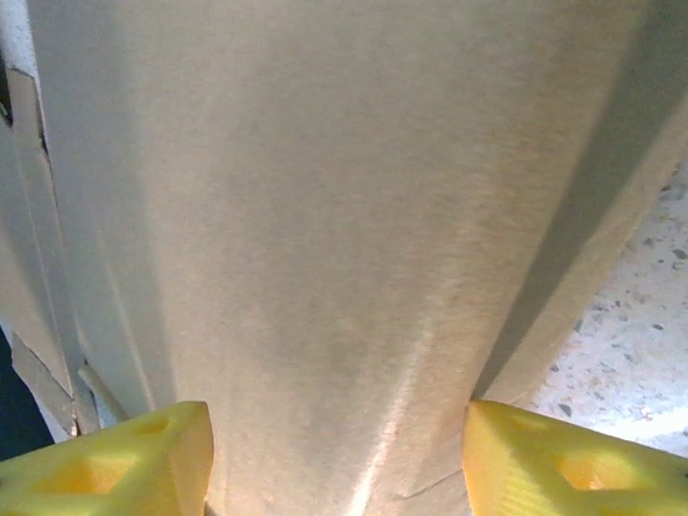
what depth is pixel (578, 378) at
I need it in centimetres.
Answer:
The camera is 12 centimetres from pixel (578, 378).
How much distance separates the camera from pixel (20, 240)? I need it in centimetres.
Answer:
That's 44 centimetres.
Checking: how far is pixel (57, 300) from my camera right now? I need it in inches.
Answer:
Roughly 16 inches from the viewpoint.
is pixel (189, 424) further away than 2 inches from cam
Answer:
Yes
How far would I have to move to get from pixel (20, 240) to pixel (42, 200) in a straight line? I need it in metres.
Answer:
They're about 0.11 metres apart.
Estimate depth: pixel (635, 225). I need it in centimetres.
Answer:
That's 10 centimetres.
